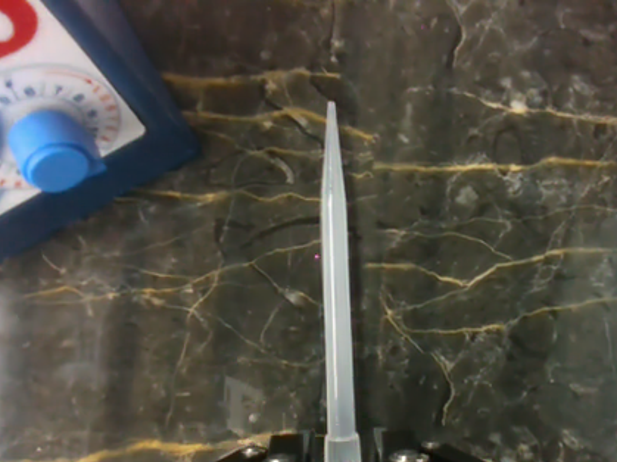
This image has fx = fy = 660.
Let me know the depth of the dial.
1: 12.6 centimetres
2: 8.5 centimetres
3: 18.8 centimetres
4: 5.7 centimetres
Answer:
3
Estimate the dial's real width, not how big it looks in the image.
Answer:
2.2 centimetres
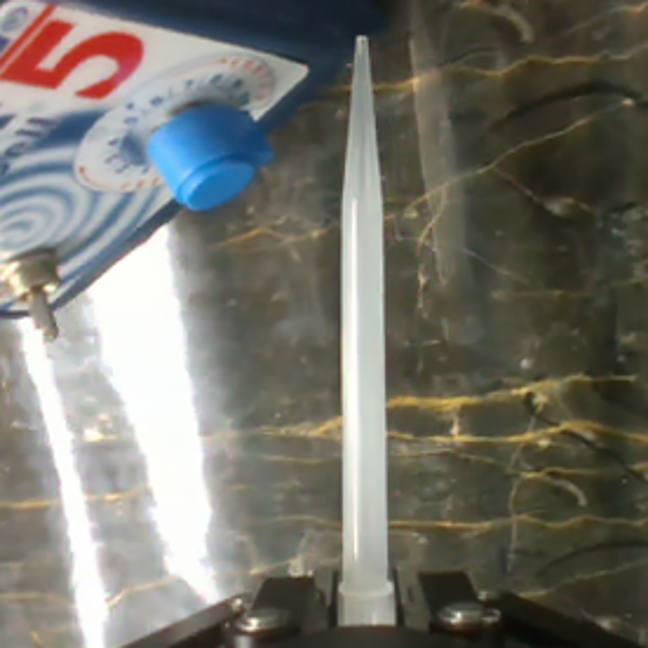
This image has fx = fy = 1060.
Let me know the depth of the small blue knob.
1: 46.9 centimetres
2: 97.0 centimetres
3: 11.0 centimetres
4: 22.7 centimetres
Answer:
4
Estimate the small blue knob's real width, not how big it looks in the image.
1: 4.5 centimetres
2: 2.5 centimetres
Answer:
2
